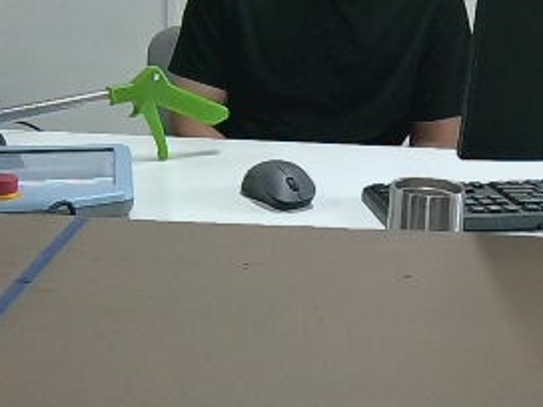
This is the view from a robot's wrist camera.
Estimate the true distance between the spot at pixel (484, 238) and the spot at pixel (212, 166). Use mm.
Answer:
625
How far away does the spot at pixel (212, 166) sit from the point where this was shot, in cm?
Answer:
121.2
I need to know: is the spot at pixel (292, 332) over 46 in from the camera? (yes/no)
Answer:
No
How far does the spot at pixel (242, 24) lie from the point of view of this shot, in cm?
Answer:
150.5
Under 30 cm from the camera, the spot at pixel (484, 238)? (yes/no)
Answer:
No
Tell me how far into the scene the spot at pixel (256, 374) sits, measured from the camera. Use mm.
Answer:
444
